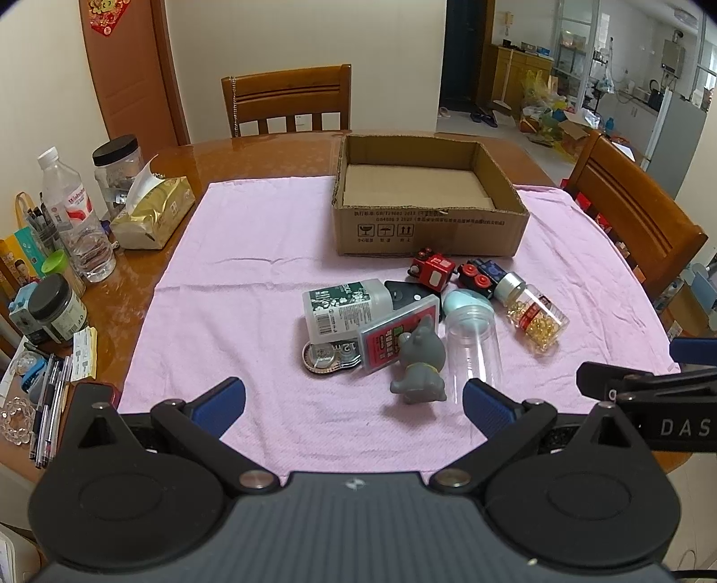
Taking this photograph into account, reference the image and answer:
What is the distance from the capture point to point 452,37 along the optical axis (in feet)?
9.19

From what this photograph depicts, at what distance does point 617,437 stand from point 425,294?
318 mm

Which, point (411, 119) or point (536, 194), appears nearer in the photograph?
point (536, 194)

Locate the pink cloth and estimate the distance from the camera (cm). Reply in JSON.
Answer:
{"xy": [251, 269], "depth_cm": 42.1}

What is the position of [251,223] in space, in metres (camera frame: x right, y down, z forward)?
(-0.157, -0.120, 0.485)

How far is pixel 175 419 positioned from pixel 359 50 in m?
2.25

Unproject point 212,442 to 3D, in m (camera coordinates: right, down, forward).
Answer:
(-0.035, 0.035, 0.071)

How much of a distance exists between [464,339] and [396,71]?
210.8 cm

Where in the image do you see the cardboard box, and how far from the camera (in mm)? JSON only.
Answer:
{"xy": [430, 224], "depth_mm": 394}

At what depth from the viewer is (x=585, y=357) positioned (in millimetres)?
327

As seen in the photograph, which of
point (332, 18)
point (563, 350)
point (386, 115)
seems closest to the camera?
point (563, 350)

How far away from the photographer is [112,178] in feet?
1.45

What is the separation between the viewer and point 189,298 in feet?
1.27

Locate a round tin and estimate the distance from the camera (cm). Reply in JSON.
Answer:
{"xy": [325, 357], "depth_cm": 32.4}

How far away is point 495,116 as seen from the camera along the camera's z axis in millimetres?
3109

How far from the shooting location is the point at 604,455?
5.5 centimetres

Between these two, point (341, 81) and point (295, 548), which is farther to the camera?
point (341, 81)

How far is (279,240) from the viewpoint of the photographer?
18.04 inches

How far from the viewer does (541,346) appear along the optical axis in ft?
1.09

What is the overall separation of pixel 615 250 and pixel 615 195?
0.618 feet
